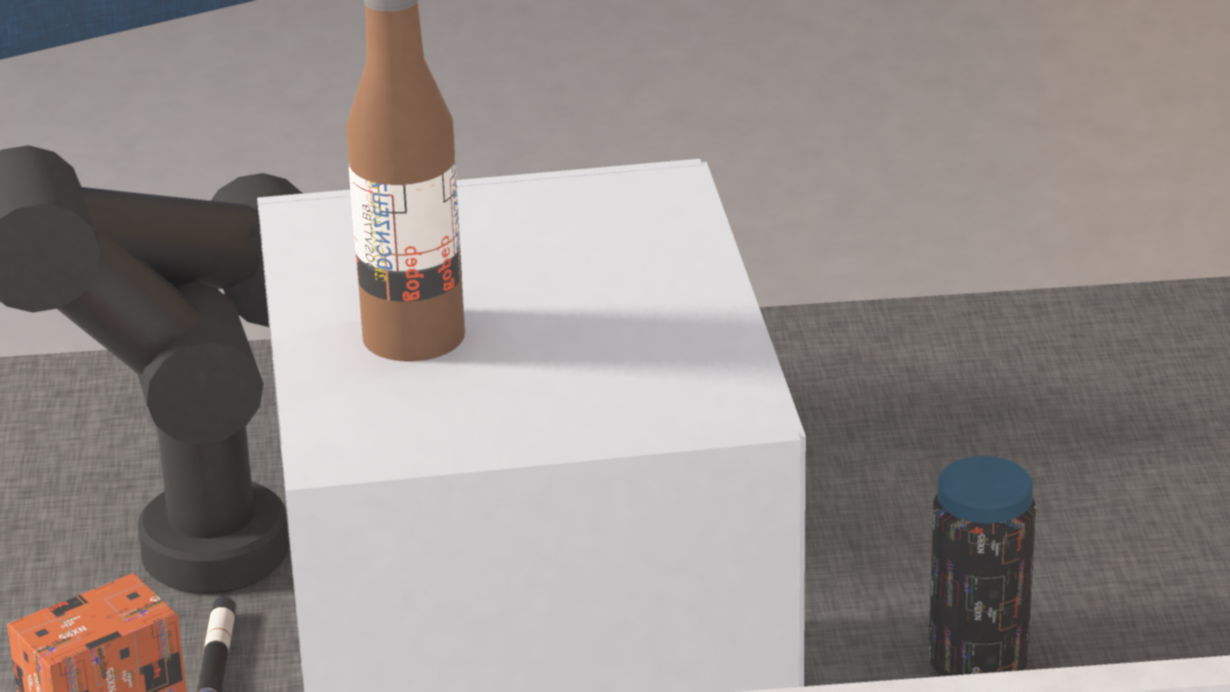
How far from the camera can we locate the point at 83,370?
2.532 meters

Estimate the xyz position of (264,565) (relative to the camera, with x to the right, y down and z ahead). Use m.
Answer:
(-0.250, 0.157, 2.269)

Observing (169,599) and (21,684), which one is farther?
(169,599)

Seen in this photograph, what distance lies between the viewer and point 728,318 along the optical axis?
185.8 centimetres

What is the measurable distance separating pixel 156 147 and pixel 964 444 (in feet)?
8.532

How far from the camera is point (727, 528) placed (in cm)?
176.6

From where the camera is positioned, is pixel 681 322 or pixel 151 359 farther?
pixel 151 359

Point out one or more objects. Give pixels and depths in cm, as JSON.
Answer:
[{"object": "jar", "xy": [981, 567], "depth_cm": 208.9}]

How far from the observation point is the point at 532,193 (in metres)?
1.996

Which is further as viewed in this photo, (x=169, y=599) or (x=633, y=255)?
(x=169, y=599)

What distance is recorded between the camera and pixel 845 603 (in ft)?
7.331

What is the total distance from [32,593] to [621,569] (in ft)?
2.150

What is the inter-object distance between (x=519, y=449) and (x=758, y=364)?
0.521 ft

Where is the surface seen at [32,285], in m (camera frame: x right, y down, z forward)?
(-0.387, -0.040, 2.108)

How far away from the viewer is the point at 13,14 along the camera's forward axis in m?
5.043

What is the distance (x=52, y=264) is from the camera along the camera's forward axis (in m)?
2.104

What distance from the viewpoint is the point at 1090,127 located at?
187.94 inches

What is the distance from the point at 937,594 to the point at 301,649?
0.529m
